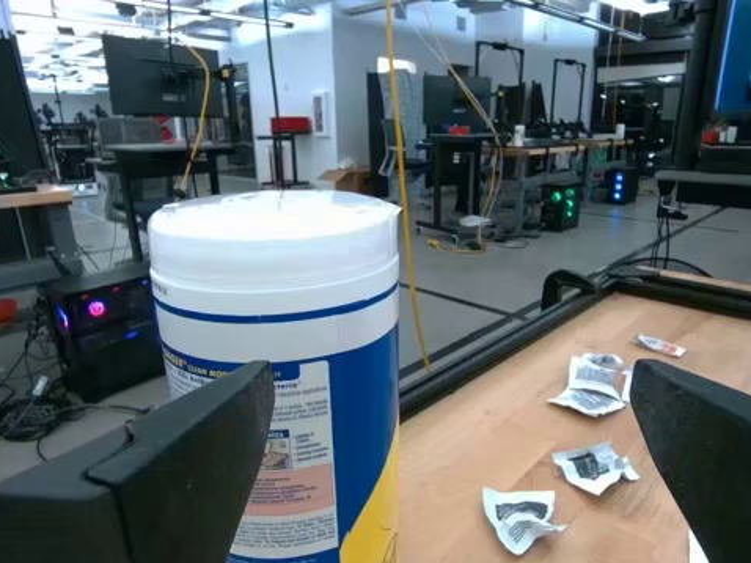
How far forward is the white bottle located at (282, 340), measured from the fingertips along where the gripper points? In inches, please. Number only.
3
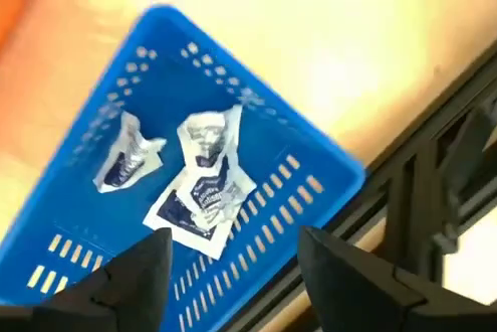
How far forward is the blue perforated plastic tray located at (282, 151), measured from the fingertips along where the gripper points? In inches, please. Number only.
4
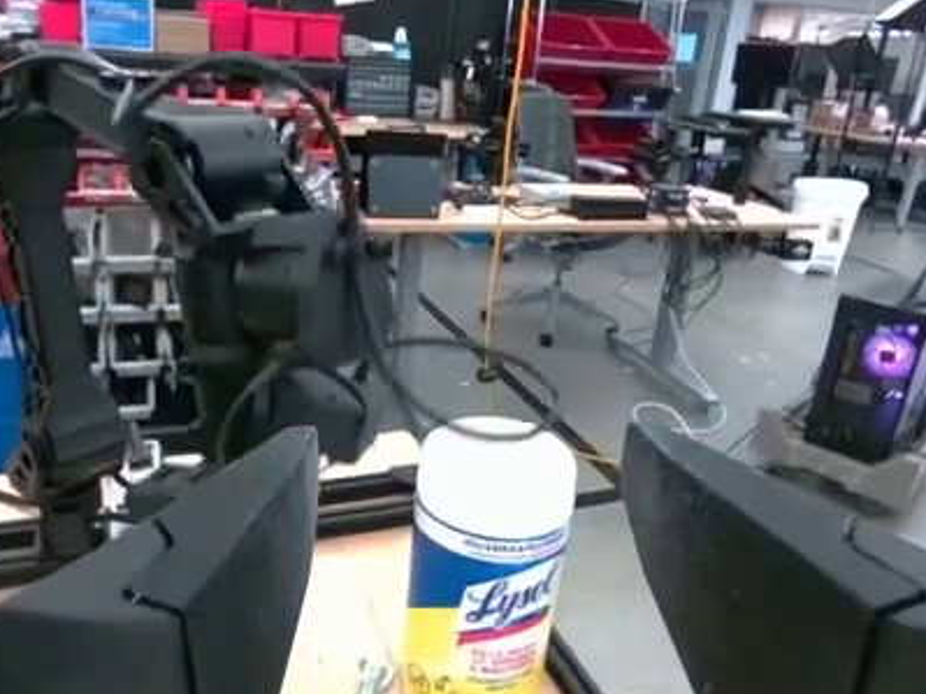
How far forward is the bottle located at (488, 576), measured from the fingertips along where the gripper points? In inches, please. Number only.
12
